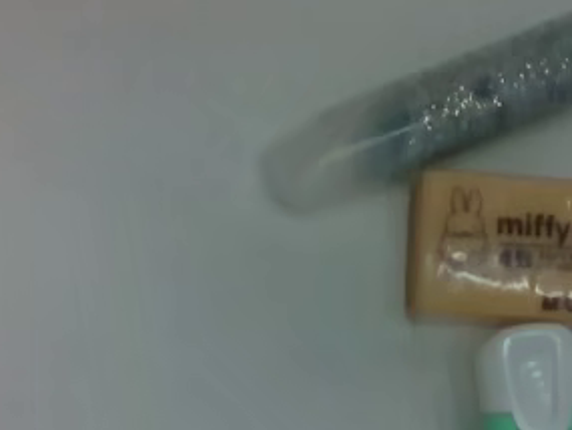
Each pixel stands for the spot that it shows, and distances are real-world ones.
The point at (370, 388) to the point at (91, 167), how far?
5.6 cm

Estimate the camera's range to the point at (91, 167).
19.2 cm

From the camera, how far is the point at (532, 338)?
18.5 cm

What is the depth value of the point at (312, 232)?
19.3 cm

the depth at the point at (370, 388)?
18.9 cm

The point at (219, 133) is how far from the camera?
19.5 cm

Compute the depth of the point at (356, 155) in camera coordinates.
19.4 cm

